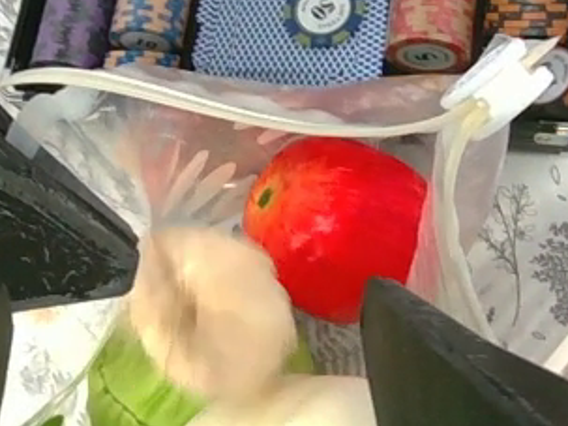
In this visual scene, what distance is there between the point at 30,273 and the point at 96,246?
0.049 feet

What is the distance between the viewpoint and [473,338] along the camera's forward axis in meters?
0.113

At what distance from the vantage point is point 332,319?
0.347m

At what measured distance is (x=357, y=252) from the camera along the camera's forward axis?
323mm

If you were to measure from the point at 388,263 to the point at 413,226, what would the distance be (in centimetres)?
1.8

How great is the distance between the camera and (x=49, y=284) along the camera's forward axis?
17.3cm

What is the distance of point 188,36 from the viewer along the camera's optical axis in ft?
1.388

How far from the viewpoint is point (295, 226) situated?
326 millimetres

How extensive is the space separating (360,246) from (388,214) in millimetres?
17

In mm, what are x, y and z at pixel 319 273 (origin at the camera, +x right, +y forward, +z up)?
(13, 328, -24)

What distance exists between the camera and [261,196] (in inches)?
13.29

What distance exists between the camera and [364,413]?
20.1 centimetres

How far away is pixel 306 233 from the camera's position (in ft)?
1.068

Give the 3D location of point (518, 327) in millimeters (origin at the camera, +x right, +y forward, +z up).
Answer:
(103, 378, -51)

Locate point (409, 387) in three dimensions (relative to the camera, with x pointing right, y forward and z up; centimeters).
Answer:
(1.8, 12.2, -2.5)
